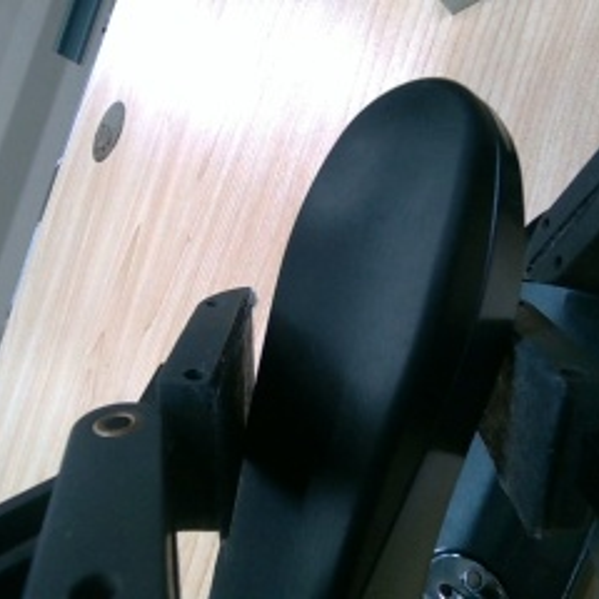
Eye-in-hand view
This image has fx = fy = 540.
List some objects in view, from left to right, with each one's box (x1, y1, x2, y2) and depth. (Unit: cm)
- round metal part: [92, 102, 125, 162], 41.4 cm
- round metal part: [92, 412, 140, 439], 7.8 cm

